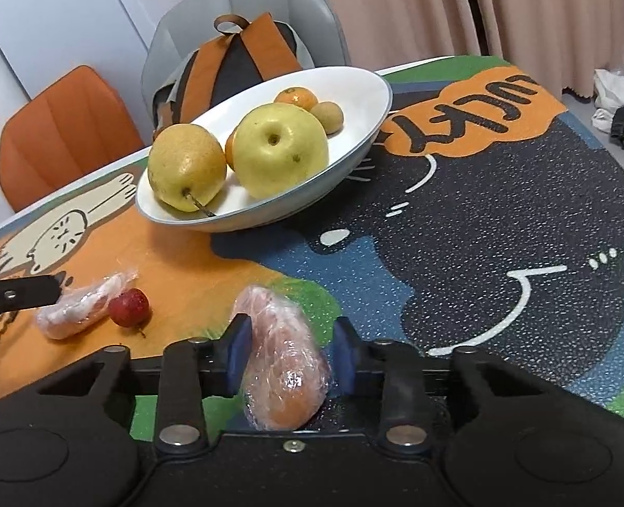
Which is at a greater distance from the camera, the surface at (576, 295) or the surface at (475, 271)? The surface at (475, 271)
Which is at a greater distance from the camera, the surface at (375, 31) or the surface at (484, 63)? The surface at (375, 31)
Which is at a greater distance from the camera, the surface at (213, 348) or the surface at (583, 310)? The surface at (583, 310)
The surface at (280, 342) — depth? 15.4cm
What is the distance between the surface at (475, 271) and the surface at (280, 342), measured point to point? 9.4cm
